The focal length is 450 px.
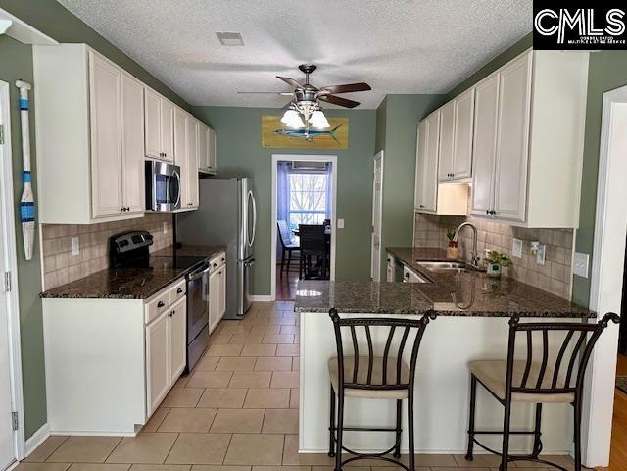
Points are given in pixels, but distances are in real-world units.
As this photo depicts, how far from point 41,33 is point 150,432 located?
7.63ft

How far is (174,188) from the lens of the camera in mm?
3932

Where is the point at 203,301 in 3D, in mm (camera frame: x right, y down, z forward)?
(-995, 597, 4027)

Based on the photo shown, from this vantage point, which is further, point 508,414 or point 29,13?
point 29,13

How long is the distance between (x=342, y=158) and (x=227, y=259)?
204cm

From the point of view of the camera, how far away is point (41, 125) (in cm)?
250

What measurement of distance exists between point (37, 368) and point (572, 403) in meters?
2.83

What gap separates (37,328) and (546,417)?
116 inches

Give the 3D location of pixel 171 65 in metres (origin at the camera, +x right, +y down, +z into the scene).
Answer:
(-1.25, -1.51, 3.95)

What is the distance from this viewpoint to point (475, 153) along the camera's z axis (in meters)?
3.27

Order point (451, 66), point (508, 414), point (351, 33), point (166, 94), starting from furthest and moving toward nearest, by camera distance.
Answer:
point (166, 94), point (451, 66), point (351, 33), point (508, 414)

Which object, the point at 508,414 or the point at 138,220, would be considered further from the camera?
the point at 138,220

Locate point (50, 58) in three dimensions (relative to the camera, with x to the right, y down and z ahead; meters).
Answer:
(-1.46, -0.98, 2.48)

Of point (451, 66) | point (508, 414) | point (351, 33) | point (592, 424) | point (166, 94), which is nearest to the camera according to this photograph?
point (508, 414)

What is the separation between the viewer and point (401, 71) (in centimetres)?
402

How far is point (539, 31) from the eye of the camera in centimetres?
210

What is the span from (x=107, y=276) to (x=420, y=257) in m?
2.74

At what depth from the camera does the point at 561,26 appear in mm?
2043

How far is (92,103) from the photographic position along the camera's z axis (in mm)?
2543

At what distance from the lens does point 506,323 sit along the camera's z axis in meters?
2.50

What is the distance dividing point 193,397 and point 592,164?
2943 mm

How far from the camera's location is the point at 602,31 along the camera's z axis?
6.61 feet
